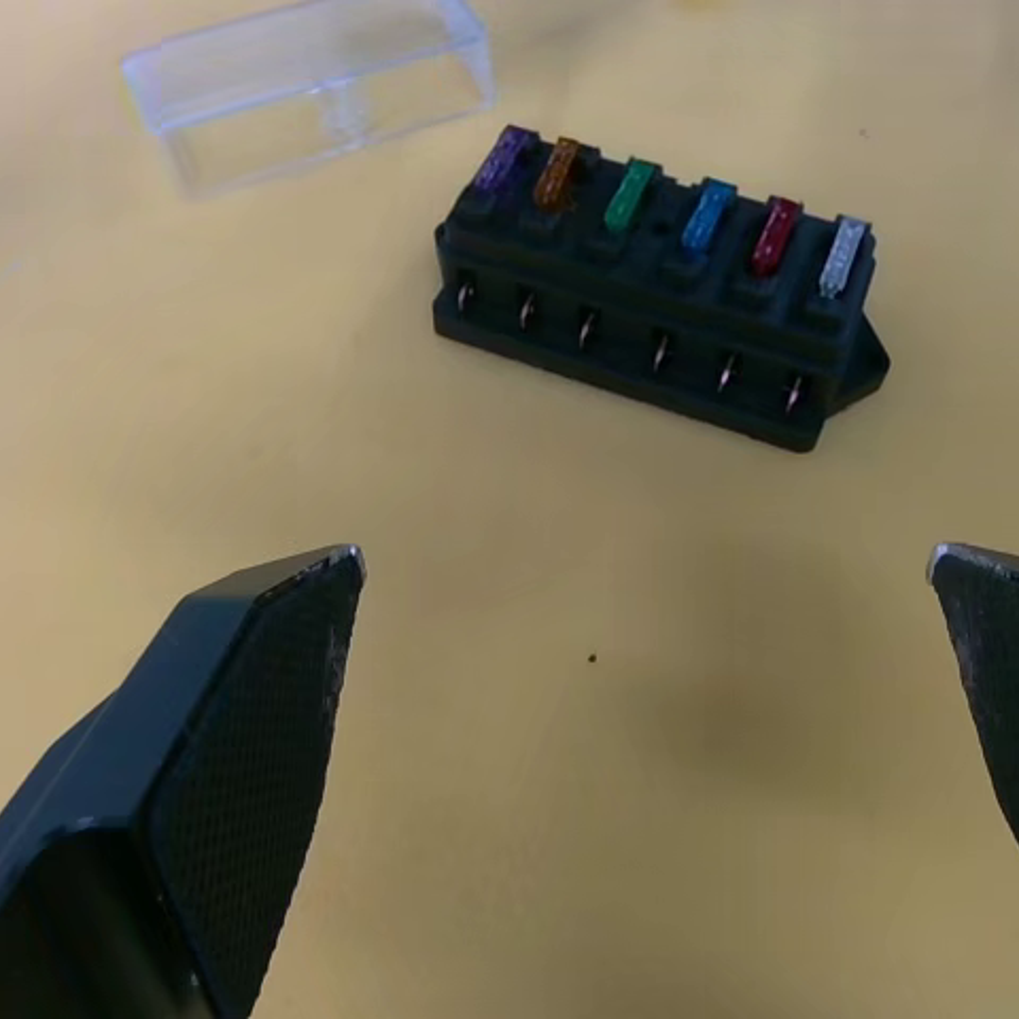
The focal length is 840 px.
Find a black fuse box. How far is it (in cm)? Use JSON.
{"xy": [665, 323], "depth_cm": 17.2}
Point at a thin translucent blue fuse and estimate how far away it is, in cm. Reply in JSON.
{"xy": [835, 274], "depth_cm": 16.3}
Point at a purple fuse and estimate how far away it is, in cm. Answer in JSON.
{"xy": [514, 139], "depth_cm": 18.6}
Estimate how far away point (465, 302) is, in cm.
18.7
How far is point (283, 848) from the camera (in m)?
0.075
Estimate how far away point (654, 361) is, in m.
0.180
